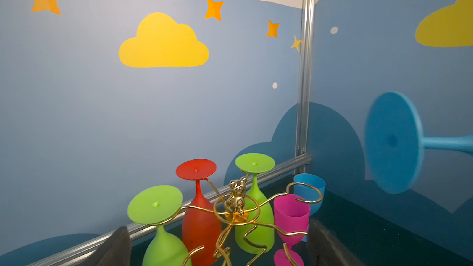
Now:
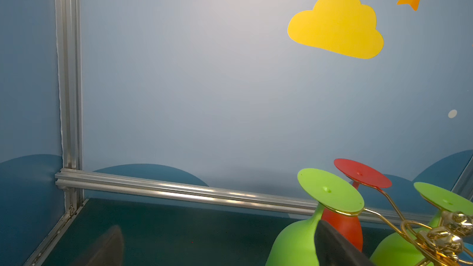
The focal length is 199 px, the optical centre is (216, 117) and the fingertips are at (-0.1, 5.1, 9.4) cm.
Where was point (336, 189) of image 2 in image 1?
[161, 201]
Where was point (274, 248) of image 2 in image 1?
out of view
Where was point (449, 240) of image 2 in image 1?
[236, 201]
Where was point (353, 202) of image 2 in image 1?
[172, 207]
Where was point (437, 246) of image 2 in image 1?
[233, 209]
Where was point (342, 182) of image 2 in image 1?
[171, 190]
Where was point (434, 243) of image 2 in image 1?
[231, 208]
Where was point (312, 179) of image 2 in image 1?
[144, 200]
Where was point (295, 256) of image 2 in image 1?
out of view
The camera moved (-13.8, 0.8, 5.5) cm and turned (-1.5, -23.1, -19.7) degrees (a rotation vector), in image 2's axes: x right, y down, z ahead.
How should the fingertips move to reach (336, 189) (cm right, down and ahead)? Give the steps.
In image 1: (161, 201)
Lens distortion: small
Corrected for the turn = (161, 201) rotated by (1.5, 23.1, 19.7) degrees = (219, 182)
Shift in x = 219 - 336 = -117 px
Pixels from centre = 219 - 216 = 3 px
Depth = (focal length * move right - pixels from centre * move ahead) / shift = (199 * (-13.8) - 3 * 5.5) / (-117) = (-2746.2 - 16.5) / (-117) = -2762.7 / (-117) = 23.6 cm
Right of the camera ~ 14.1 cm
Down from the camera ~ 7.9 cm
From the fingertips = (right, down, depth) - fingertips = (14.1, 7.9, 23.6) - (-0.1, 5.1, 9.4) = (14.2, 2.8, 14.2) cm
Would closing now pinch that exact spot? no
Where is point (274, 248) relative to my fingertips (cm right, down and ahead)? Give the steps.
In image 1: out of view, so can't triangulate
Depth ~ 27.9 cm
Right of the camera ~ 8.1 cm
Down from the camera ~ 16.9 cm
From the fingertips = (right, down, depth) - fingertips = (8.1, 16.9, 27.9) - (-0.1, 5.1, 9.4) = (8.2, 11.8, 18.5) cm
Would closing now pinch that exact spot? no
